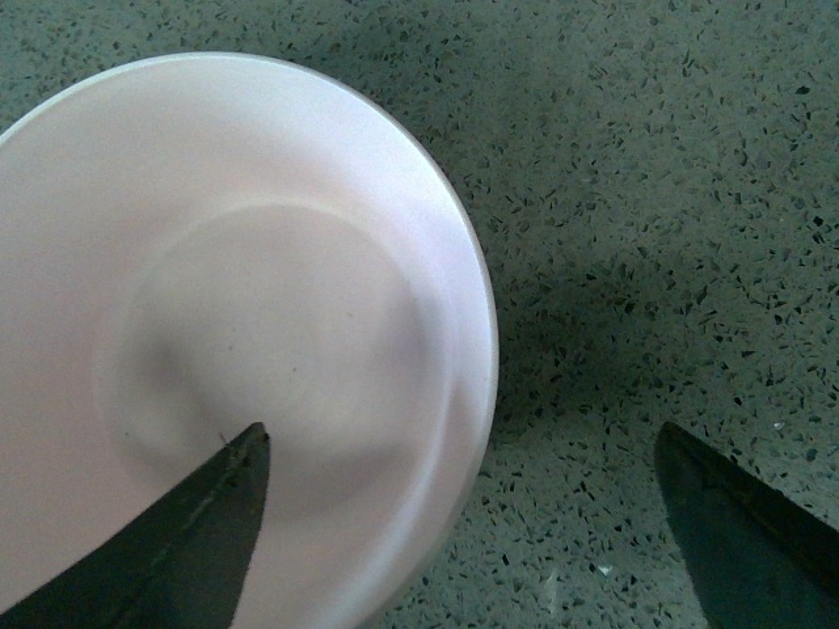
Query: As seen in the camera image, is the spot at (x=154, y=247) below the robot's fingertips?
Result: no
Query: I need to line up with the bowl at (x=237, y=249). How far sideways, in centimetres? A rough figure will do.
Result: left by 6 centimetres
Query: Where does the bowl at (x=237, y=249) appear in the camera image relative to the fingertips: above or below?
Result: above
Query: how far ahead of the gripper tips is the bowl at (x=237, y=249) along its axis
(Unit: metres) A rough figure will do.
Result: about 0.06 metres
